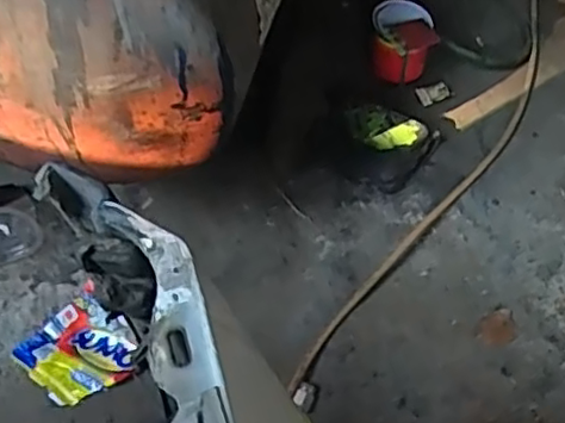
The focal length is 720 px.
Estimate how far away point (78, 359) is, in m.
0.686
